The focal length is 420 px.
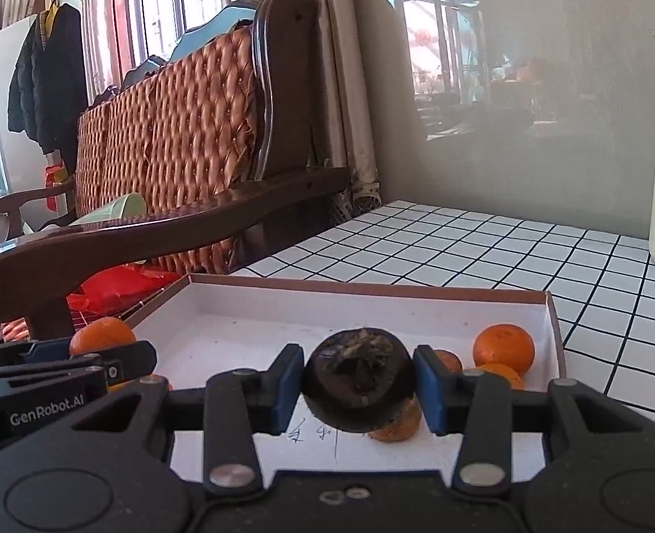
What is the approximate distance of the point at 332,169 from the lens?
0.723 metres

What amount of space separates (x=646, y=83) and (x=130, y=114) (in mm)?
1272

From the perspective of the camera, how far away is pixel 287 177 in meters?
0.669

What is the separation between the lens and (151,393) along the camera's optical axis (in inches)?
3.43

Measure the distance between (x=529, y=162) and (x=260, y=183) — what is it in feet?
1.345

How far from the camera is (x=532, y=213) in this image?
0.584m

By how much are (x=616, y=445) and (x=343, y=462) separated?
0.670ft

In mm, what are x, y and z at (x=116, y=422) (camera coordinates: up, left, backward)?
(-34, 46, -80)

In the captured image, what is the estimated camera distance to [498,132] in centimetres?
58.2

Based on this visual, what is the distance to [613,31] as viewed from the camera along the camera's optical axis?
394 millimetres

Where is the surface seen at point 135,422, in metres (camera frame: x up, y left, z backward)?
(-0.030, 0.037, -0.073)

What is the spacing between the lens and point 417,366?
0.413 feet

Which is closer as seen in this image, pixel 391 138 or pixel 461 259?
pixel 461 259

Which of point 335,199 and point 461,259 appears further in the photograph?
point 335,199

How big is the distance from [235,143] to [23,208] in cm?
201.6

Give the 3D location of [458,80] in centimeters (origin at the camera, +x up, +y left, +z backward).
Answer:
(29.1, -20.1, -59.8)

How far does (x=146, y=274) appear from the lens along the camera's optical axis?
81.1 cm

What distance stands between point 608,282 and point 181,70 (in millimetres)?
912

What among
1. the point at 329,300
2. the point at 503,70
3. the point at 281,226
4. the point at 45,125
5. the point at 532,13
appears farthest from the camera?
the point at 45,125

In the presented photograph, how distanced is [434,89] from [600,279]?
413 millimetres

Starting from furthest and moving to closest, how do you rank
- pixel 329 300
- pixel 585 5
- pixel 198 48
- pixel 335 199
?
pixel 198 48 → pixel 335 199 → pixel 585 5 → pixel 329 300

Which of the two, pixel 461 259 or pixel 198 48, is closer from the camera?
pixel 461 259

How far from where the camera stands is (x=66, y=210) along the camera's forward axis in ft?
6.981
